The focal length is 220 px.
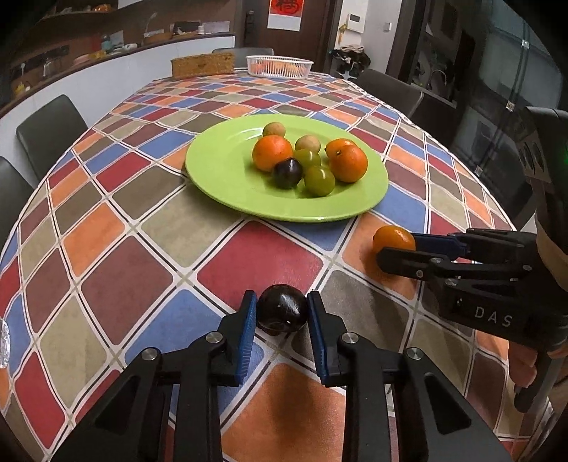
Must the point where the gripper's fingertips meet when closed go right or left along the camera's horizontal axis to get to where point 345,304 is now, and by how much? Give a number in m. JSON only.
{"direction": "right", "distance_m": 0.043}

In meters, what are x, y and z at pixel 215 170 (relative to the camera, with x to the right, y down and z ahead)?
(-0.062, -0.066, 0.191)

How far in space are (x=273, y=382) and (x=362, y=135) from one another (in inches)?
14.51

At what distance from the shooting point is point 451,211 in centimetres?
22.5

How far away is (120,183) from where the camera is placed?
19.4cm

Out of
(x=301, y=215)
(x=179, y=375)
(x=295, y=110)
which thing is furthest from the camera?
(x=295, y=110)

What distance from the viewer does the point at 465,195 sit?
10.57 inches

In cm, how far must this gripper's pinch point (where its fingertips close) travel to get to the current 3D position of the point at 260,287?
1.7

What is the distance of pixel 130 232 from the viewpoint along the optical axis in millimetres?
154

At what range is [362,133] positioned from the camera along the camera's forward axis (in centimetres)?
33.3

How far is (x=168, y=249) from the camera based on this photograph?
149mm

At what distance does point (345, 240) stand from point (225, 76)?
0.771 meters

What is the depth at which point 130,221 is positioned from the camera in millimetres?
162

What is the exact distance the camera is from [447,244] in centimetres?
13.0

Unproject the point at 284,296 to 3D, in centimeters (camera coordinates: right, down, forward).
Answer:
(0.1, 2.9, 11.0)

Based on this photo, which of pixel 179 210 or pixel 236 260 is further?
pixel 179 210

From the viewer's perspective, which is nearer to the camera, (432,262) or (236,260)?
(432,262)

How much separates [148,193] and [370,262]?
8.39 inches

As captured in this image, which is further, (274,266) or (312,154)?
(312,154)

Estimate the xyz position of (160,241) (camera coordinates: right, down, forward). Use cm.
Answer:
(-9.5, 0.0, 15.2)

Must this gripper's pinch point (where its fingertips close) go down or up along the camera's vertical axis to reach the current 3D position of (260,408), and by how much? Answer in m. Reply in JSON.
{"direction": "down", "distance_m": 0.055}

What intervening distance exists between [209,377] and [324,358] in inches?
1.58

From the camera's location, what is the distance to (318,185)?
0.180 m

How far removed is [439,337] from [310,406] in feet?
0.359

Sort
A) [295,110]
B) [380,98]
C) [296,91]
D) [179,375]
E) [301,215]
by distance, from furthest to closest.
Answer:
[380,98]
[296,91]
[295,110]
[301,215]
[179,375]

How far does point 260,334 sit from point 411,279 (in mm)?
124

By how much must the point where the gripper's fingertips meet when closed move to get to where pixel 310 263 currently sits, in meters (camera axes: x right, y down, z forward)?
(0.021, -0.019, 0.024)
